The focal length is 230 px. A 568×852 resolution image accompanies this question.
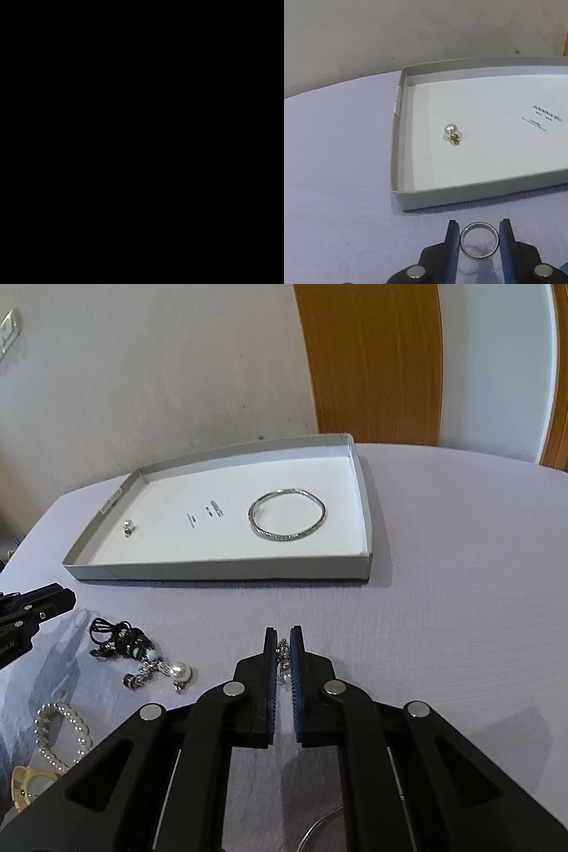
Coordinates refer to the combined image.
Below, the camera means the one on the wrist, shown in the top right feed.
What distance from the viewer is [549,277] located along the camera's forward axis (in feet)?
0.196

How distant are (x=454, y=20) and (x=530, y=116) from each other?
18.8 centimetres

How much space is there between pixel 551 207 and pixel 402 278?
0.134 metres

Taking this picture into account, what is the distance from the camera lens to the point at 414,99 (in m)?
0.279

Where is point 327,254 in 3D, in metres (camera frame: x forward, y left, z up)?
(0.157, 0.082, -0.083)

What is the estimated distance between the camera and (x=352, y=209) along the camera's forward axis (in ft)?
0.602

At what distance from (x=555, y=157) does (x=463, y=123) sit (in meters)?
0.097

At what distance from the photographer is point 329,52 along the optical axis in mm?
341

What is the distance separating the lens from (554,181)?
154mm

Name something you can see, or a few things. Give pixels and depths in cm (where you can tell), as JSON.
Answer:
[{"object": "silver ring", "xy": [480, 240]}, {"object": "pearl earring", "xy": [451, 133], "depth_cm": 21.6}, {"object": "grey box tray", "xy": [405, 135], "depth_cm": 23.3}, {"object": "tablecloth", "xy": [310, 188], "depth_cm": 20.9}]

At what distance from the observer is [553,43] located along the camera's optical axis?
319 mm

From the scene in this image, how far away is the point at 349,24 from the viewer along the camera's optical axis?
1.022 feet

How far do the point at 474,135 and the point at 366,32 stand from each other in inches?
9.38

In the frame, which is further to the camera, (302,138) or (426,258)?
(302,138)

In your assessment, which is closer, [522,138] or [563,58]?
[522,138]

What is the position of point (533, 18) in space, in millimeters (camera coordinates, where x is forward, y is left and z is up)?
(295, -149, 197)

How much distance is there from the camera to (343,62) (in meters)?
0.355

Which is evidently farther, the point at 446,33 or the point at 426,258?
the point at 446,33
